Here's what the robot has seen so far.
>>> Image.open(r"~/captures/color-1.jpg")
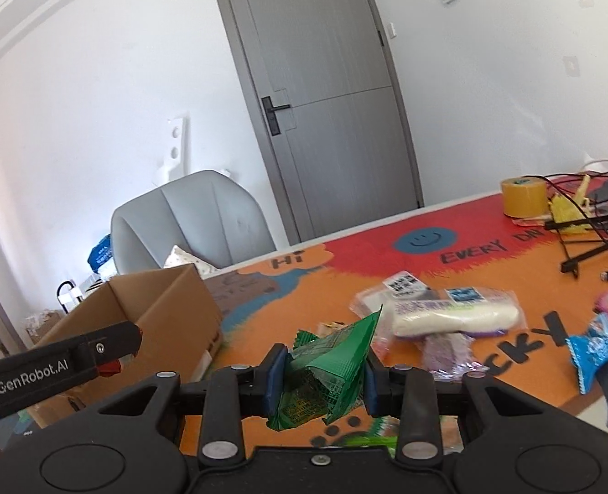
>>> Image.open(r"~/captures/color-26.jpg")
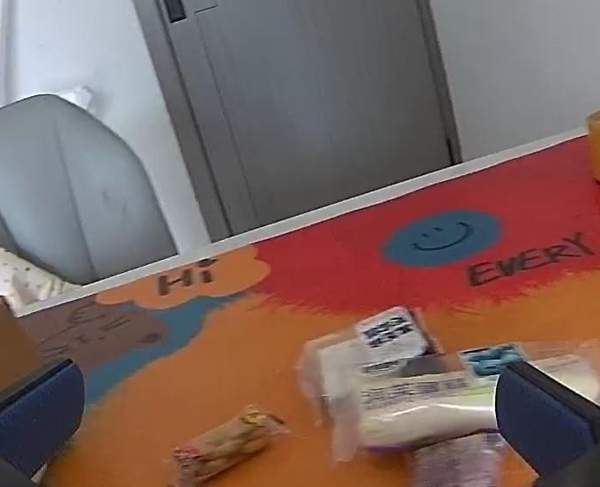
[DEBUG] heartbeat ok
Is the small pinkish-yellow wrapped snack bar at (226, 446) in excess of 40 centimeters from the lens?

no

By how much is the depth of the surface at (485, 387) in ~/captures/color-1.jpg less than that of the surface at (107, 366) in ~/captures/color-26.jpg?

37.1 centimeters

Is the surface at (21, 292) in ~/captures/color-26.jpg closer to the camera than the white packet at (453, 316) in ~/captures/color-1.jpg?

no

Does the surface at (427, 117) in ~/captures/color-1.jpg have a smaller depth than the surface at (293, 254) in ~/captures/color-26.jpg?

no

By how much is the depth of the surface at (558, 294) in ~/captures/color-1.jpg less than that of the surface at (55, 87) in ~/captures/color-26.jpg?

152.6 centimeters

